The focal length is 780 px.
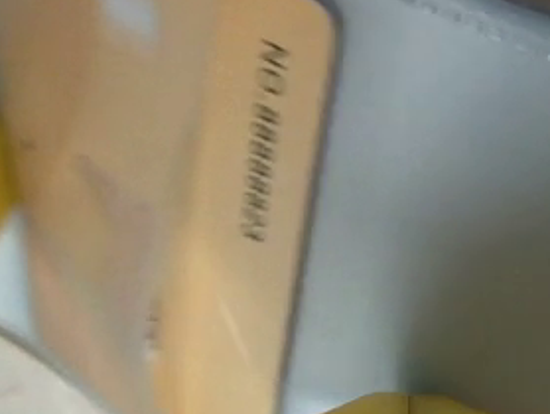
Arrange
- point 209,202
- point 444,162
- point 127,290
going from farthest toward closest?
point 127,290 > point 209,202 > point 444,162

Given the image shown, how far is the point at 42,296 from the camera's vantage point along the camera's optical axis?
141 millimetres

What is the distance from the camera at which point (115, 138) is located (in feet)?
0.350

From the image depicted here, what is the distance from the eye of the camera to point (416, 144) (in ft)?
0.265

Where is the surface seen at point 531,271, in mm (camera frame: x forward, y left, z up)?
(79, -27, -7)

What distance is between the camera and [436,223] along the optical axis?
0.084 m

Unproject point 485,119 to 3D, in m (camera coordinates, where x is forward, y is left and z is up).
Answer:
(0.075, -0.021, 0.009)

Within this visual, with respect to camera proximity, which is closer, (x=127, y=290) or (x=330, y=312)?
(x=330, y=312)

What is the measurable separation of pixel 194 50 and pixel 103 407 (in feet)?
0.273

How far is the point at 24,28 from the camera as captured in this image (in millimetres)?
109

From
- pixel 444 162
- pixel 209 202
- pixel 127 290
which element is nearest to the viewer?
pixel 444 162

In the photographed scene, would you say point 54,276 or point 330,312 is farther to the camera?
point 54,276

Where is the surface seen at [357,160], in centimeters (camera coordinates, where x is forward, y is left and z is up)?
(8.6, -0.9, 0.5)

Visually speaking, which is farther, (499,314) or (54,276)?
(54,276)

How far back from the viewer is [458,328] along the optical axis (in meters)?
0.088

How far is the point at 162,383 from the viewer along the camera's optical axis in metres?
0.128

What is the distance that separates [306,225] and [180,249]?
2.2 cm

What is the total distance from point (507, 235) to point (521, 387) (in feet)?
0.063

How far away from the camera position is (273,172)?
93 millimetres

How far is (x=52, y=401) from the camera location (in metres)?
0.164

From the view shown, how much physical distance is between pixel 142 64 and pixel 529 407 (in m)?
0.061

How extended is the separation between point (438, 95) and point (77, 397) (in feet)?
0.352
